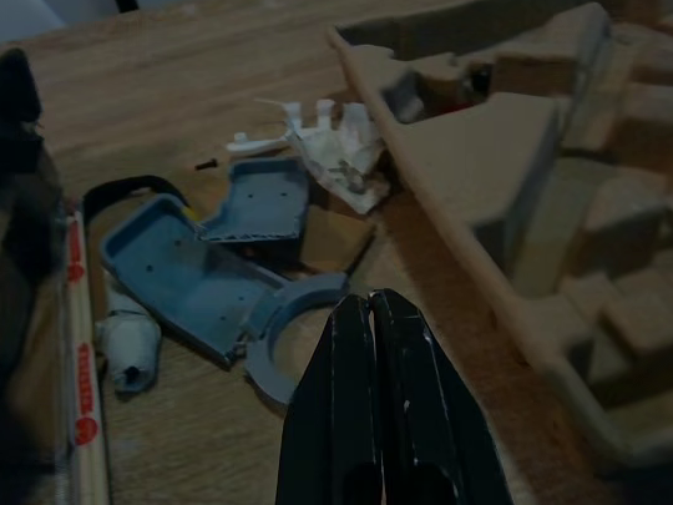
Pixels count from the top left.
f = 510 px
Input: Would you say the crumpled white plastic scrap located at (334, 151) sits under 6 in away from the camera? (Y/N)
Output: N
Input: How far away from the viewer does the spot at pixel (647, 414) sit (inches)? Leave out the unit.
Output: 7.1
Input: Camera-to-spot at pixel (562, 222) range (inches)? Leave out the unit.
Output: 9.6
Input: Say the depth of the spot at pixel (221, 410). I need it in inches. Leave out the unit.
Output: 8.0
